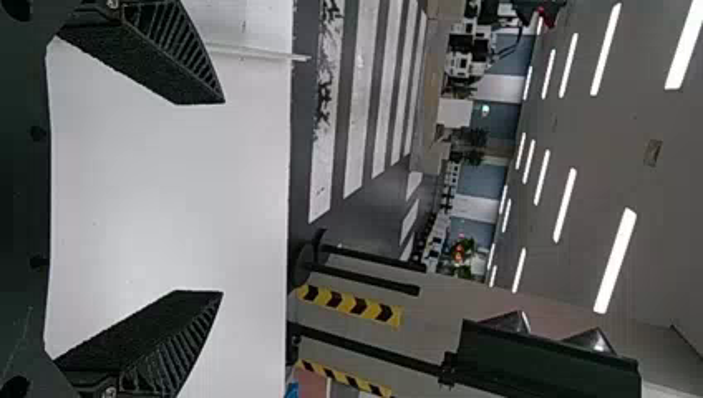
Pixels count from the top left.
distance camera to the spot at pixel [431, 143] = 7.55 m.
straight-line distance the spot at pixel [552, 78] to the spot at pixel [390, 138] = 6.27 m.
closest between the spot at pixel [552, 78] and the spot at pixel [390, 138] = The spot at pixel [390, 138].
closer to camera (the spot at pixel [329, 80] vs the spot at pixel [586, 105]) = The spot at pixel [329, 80].
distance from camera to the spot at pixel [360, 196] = 3.95 m.
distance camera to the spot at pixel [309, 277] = 2.82 m.
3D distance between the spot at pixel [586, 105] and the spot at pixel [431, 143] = 2.79 m.
